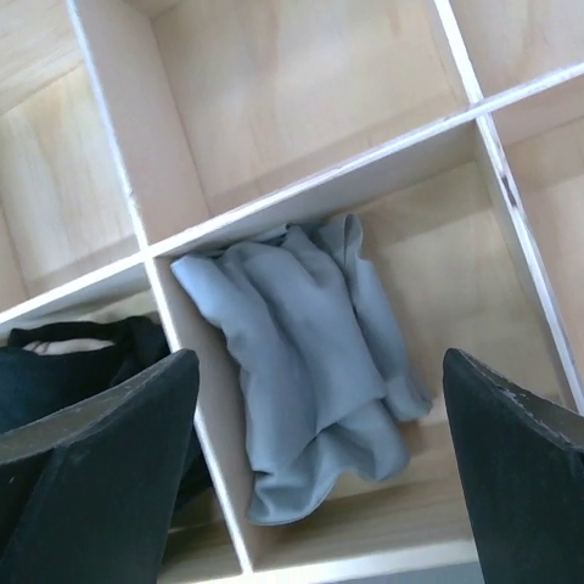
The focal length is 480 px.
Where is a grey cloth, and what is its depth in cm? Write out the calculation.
Position in the image: (298, 303)
Opposite edges: (272, 241), (343, 471)
Size in pixels = sqrt((343 - 272)^2 + (471 - 241)^2) = 241 px
Actual size ≈ 8.2 cm
Distance from the camera = focal length * actual size / size in pixels = 480 * 8.2 / 241 = 16.3 cm
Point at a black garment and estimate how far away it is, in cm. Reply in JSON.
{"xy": [33, 386], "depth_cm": 16.3}
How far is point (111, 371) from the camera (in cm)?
17.9
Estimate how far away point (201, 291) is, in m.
0.15
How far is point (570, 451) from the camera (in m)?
0.07
